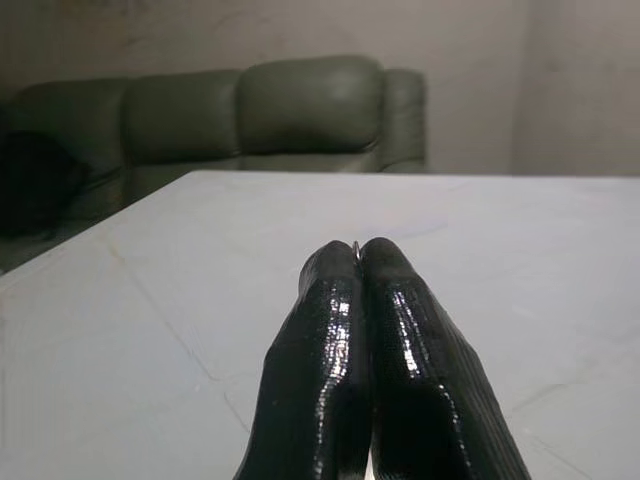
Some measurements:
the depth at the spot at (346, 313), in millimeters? 67 millimeters
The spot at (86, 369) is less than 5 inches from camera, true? no
